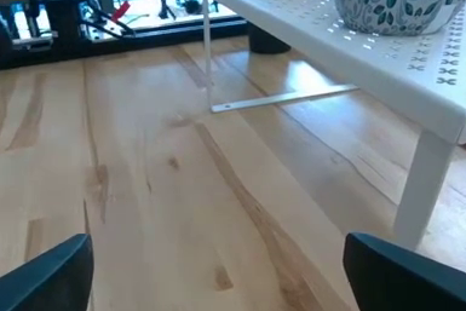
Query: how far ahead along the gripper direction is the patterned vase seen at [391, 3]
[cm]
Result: 10.4
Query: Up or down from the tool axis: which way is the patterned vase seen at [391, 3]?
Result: up
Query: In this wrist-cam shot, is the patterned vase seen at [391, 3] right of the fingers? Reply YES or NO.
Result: YES
